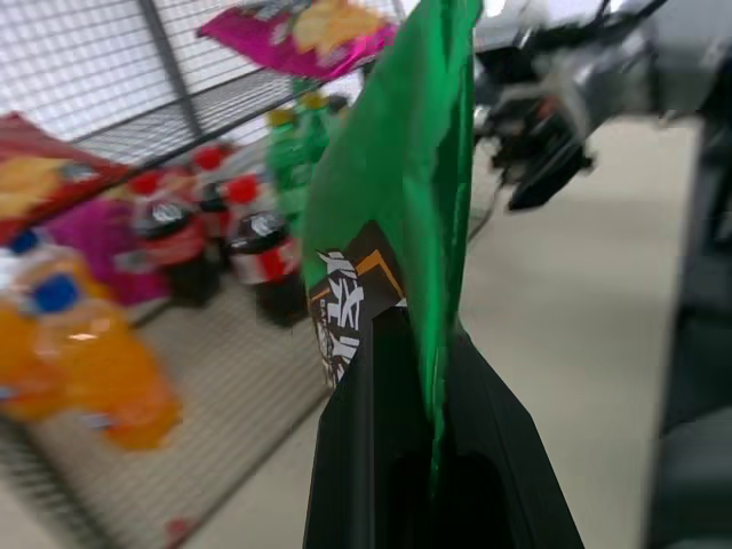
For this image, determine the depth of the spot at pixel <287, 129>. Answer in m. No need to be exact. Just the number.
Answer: 0.52
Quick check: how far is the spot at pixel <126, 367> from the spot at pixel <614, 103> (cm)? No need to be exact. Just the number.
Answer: 41
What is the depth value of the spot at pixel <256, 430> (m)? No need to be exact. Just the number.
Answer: 0.36
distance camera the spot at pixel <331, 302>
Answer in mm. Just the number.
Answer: 147
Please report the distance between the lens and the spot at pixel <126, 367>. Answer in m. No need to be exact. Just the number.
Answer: 0.33
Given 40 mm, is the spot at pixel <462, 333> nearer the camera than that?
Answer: no
